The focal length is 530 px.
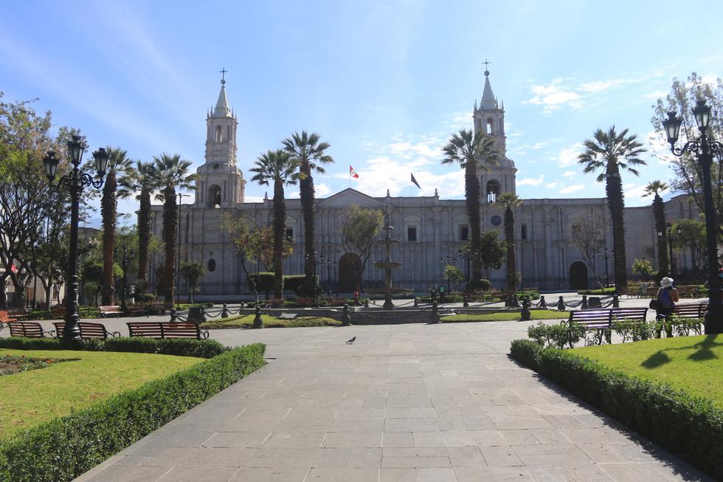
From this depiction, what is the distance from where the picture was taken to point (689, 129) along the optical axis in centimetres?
2370

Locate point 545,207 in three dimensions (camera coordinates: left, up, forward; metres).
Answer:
(-19.64, 3.54, 56.56)

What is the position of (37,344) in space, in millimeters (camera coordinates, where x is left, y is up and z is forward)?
(7579, -2414, 12391)

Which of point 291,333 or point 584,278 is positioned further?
point 584,278

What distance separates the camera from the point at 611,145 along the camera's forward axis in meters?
35.7

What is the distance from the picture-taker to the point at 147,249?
35531 millimetres

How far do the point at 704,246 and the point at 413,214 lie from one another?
86.6ft

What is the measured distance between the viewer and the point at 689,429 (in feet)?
15.3

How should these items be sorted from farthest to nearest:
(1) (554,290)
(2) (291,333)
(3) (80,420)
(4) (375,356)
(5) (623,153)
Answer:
(1) (554,290) > (5) (623,153) > (2) (291,333) > (4) (375,356) > (3) (80,420)

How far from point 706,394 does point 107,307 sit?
29.3 m

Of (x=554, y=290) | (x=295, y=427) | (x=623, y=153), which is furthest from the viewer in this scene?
(x=554, y=290)

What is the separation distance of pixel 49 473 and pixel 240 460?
1.54 m

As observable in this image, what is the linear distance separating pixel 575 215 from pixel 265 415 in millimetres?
54958

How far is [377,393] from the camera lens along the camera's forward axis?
774 cm

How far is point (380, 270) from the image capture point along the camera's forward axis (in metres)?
54.6

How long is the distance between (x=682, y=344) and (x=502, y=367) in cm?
291

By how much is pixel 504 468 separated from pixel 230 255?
53.7m

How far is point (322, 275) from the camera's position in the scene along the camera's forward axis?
5581cm

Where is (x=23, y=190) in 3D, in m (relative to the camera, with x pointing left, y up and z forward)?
(17.53, 2.61, 27.53)

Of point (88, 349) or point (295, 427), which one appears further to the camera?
point (88, 349)

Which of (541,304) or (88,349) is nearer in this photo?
(88,349)

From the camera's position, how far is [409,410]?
22.0 feet

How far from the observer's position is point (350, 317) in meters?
21.6
